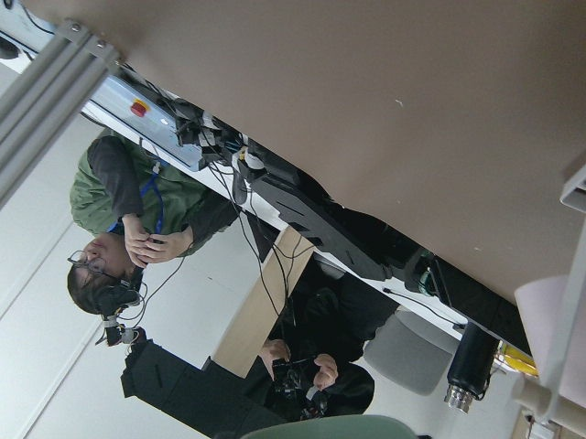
Is it the case that the surface at (464,367) lies farther from the camera than the surface at (391,292)? No
Does the camera see the surface at (308,408) at a greater distance than the surface at (533,24)? Yes
Does the surface at (421,356) lie farther from the camera than the surface at (486,266)? Yes
Need depth of the surface at (189,16) from the camera. Answer in a sentence. The range from the camera to the surface at (189,16) is 37.2 centimeters.
